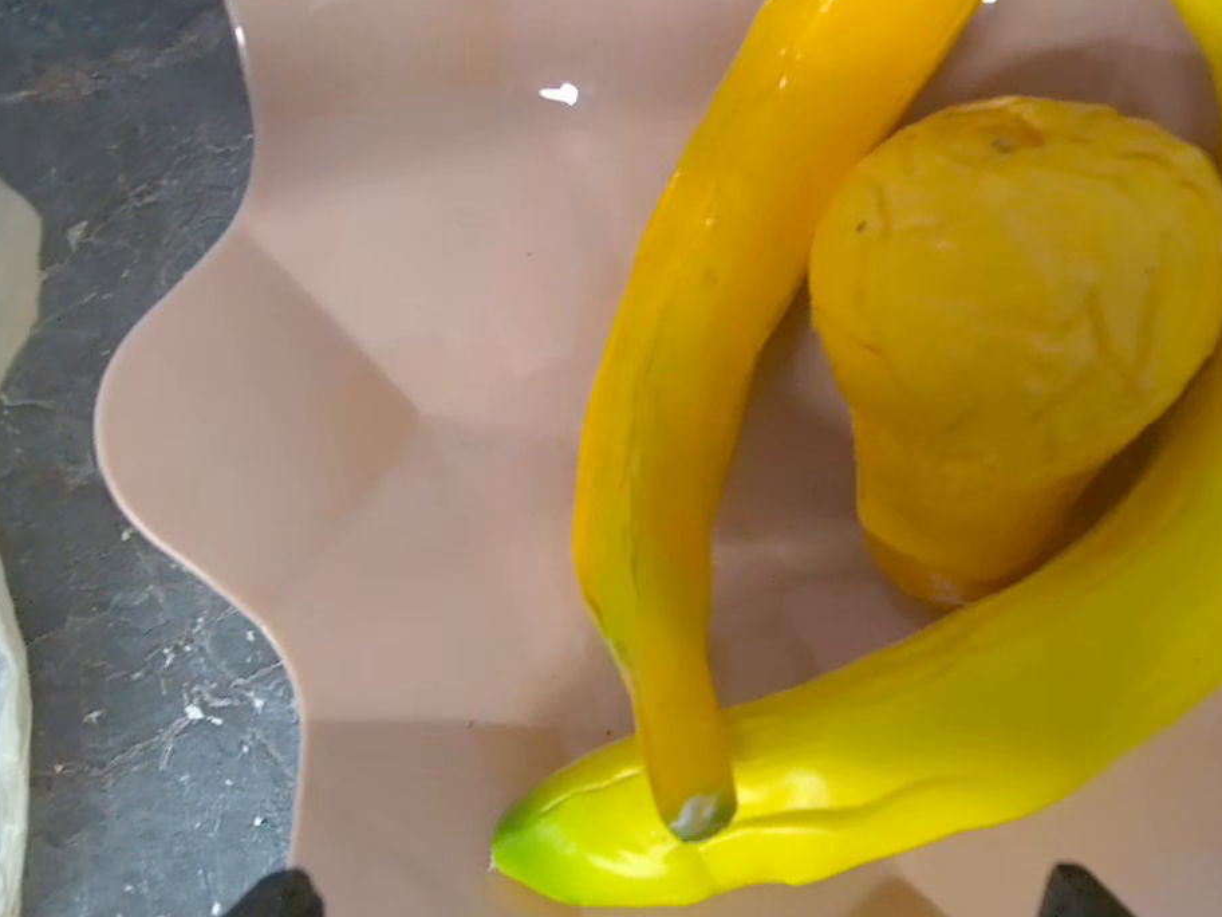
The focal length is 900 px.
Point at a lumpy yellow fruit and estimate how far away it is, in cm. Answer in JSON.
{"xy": [1025, 240], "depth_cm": 12.7}
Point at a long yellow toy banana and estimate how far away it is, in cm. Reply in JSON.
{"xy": [972, 720], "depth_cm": 13.8}
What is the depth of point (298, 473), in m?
0.177
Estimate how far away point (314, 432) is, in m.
0.179
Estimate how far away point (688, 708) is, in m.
0.141
